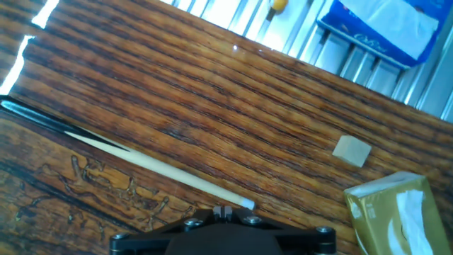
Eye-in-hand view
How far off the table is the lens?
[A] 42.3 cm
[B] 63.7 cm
[A] 42.3 cm
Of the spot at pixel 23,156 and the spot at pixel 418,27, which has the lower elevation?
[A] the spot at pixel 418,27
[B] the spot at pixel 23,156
[B] the spot at pixel 23,156
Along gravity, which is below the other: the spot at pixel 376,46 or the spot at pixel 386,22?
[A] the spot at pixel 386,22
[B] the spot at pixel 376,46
[B] the spot at pixel 376,46
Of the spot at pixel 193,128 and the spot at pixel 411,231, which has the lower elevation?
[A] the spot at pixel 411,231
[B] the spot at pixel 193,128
[B] the spot at pixel 193,128
